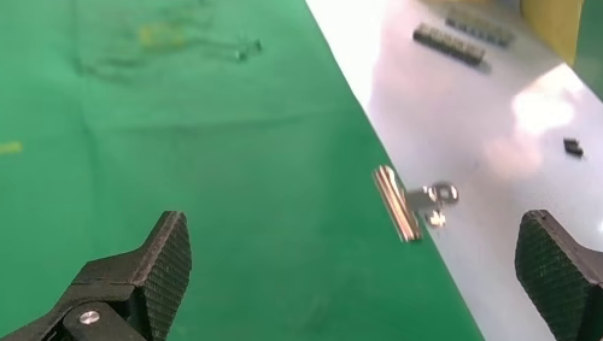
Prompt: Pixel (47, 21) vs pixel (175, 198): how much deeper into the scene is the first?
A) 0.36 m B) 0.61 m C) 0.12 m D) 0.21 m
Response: C)

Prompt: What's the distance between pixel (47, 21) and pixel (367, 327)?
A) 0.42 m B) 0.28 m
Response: A)

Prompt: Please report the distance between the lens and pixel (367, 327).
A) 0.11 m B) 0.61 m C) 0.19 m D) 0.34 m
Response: D)

